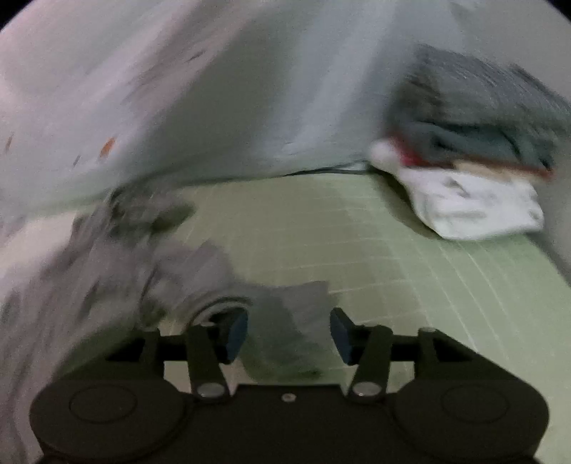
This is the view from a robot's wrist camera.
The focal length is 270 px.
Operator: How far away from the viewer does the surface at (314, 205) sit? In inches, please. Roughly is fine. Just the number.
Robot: 18
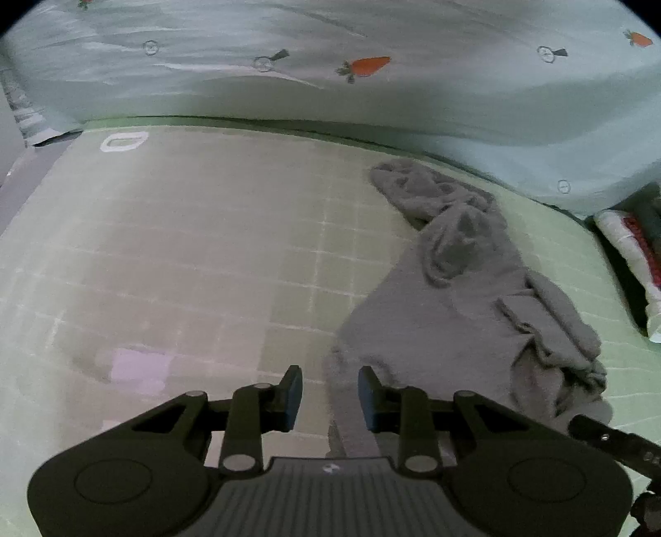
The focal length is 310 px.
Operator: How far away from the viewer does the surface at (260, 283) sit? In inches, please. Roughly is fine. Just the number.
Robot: 11
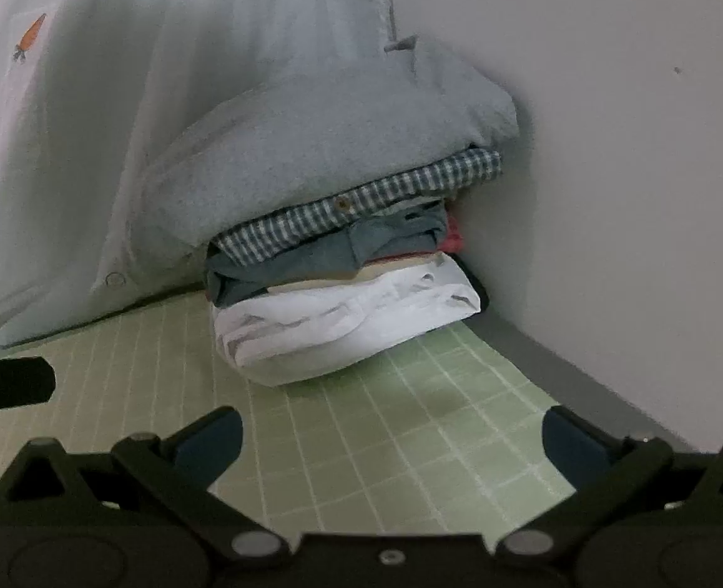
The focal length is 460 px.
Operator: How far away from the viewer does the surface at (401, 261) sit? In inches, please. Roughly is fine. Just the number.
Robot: 17
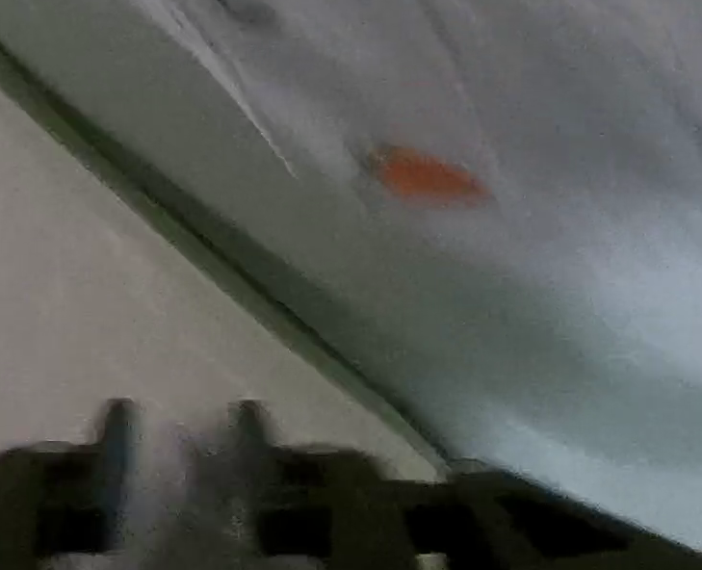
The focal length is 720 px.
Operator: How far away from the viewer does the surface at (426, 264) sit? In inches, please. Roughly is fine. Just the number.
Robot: 15
